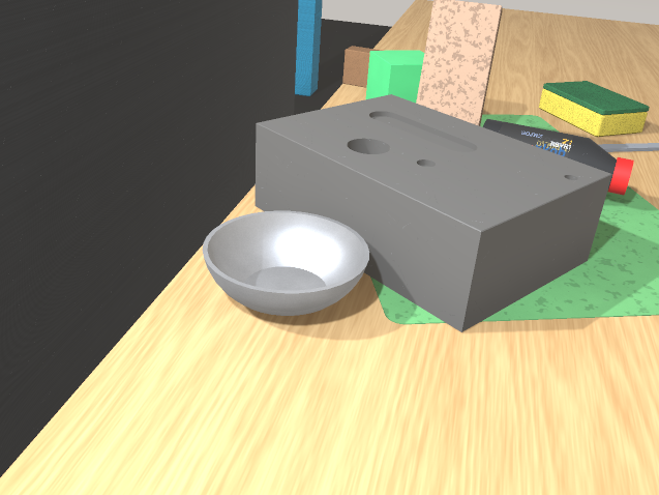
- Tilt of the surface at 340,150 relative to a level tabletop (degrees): 1
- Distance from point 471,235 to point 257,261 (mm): 146
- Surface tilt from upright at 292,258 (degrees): 54
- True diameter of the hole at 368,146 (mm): 31
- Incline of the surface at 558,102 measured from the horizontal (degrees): 88
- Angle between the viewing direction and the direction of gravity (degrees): 61
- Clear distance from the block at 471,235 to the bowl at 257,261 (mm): 8
